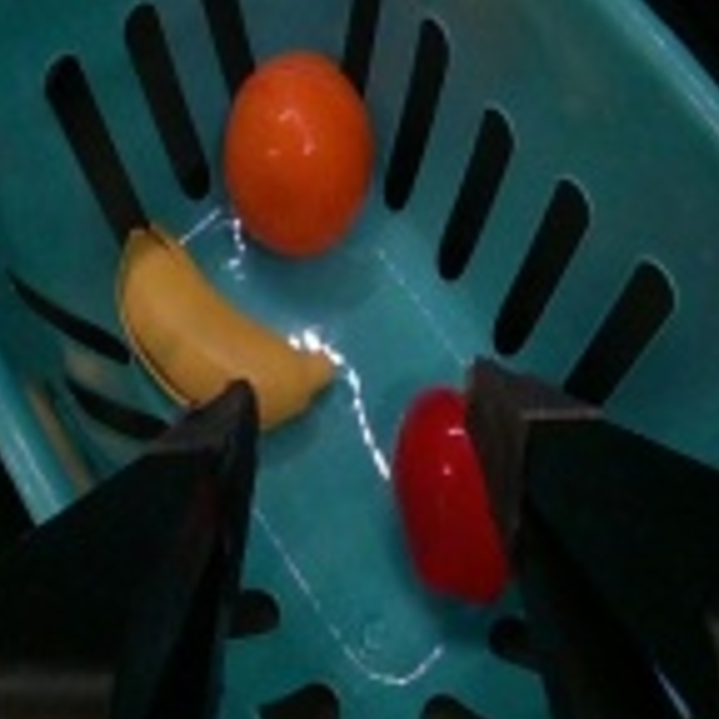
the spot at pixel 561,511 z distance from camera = 11 centimetres
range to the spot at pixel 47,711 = 7 centimetres
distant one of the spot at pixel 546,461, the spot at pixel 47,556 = the spot at pixel 546,461
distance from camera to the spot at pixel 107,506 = 10 centimetres
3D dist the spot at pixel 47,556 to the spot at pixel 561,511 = 6 centimetres
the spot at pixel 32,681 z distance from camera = 7 centimetres
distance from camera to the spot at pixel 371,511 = 33 centimetres
